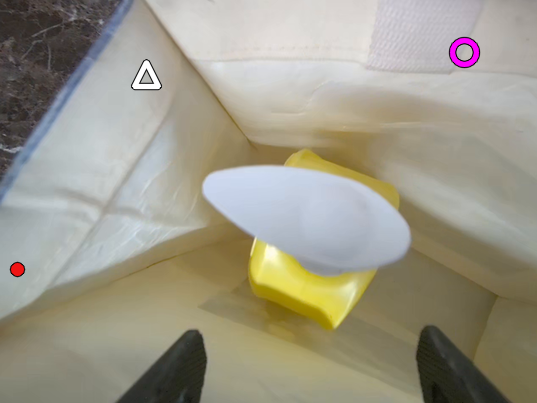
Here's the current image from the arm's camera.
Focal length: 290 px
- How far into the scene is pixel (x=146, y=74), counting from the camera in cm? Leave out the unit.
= 11.9
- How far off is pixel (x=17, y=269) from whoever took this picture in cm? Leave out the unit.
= 12.1
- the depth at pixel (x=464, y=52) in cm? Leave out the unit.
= 9.6
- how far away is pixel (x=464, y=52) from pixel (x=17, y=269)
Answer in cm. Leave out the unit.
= 18.3
